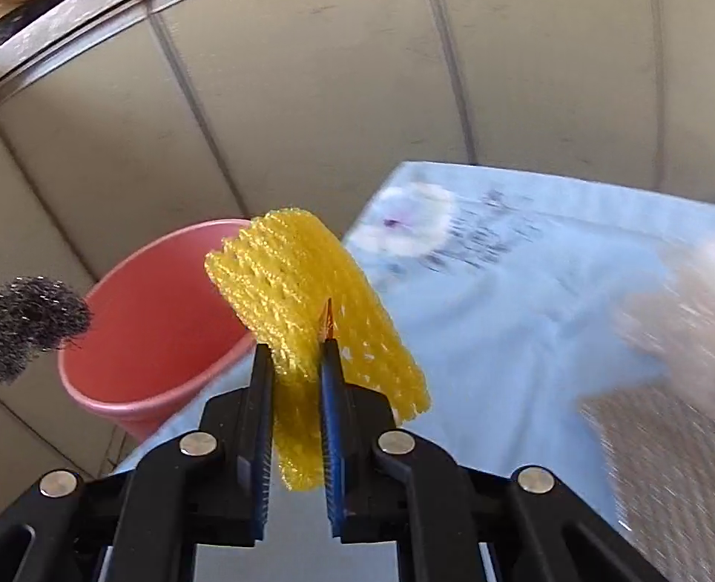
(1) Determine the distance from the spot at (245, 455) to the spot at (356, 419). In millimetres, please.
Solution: 24
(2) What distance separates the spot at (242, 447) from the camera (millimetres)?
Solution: 85
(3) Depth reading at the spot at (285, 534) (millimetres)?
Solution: 203
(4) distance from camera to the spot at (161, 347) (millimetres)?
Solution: 455
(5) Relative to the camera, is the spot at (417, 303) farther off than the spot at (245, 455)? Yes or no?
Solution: yes
